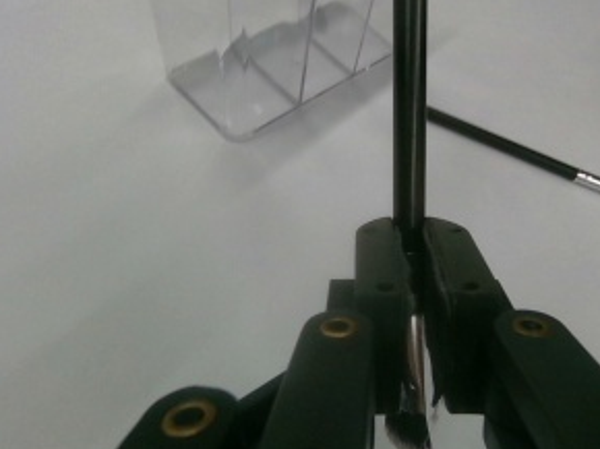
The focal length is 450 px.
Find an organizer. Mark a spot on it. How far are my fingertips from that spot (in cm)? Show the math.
Where the fingertips would meet: at (405, 257), depth ≈ 11.4 cm
Organizer: at (257, 54), depth ≈ 18.5 cm
Ahead = object depth − fingertip depth = 18.5 − 11.4 = 7.1 cm
Right of the fingertips ≈ -5.5 cm
Down from the fingertips ≈ -7.9 cm
Total distance = √(ahead² + right² + down²) = √(7.1² + (-5.5)² + (-7.9)²) = 12.0 cm
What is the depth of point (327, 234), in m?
0.207
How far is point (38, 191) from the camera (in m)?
0.187
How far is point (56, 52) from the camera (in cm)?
22.2
